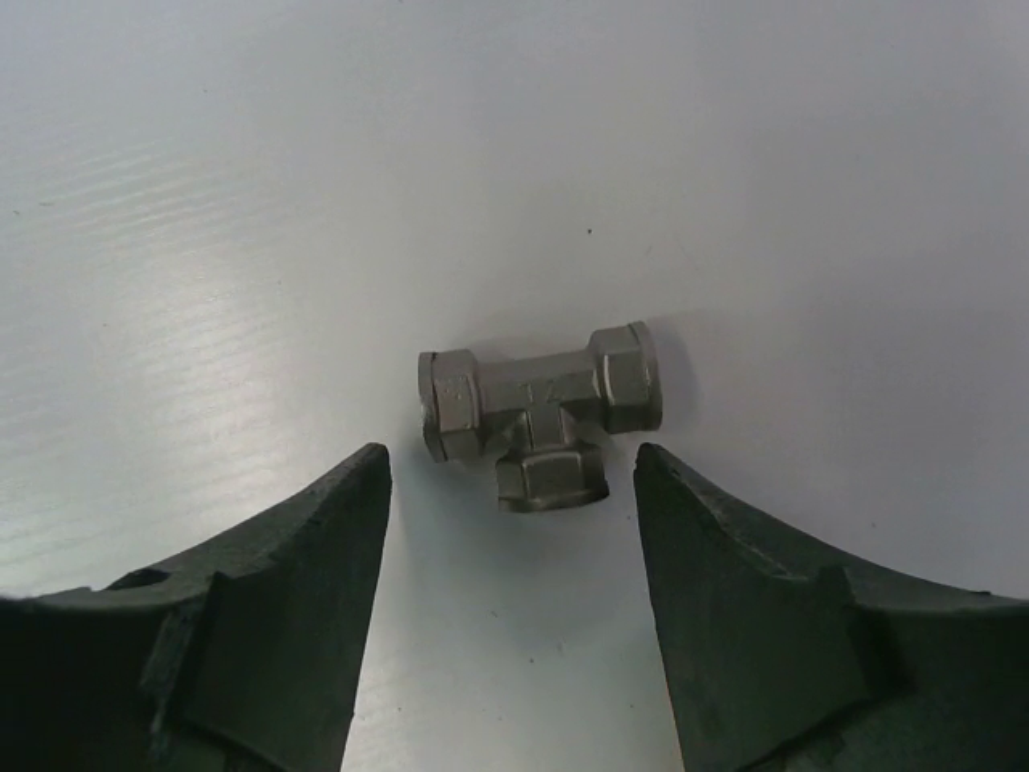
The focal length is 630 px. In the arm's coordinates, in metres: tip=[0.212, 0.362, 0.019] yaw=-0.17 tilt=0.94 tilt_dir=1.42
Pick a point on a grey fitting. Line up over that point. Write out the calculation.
Grey fitting: at (531, 402)
Spot straight below the gripper: (511, 457)
Error right in the image ≈ 0.004 m
Error up in the image ≈ 0.012 m
Image right, in the arm's axes = (cos(yaw), sin(yaw)) = (cos(-0.17), sin(-0.17)) = (0.986, -0.169)
Image up, in the arm's axes = (-sin(yaw), cos(yaw)) = (0.169, 0.986)
Move = error right * image right + error up * image up = 0.004 * (0.986, -0.169) + 0.012 * (0.169, 0.986) = (0.006, 0.011) m
New position = tip + move = (0.212, 0.362) + (0.006, 0.011) = (0.218, 0.373) m
Length of the move = sqrt(0.006^2 + 0.011^2) = 0.013 m
Already lined up (within 0.02 m)? 0.013 < 0.02, so yes
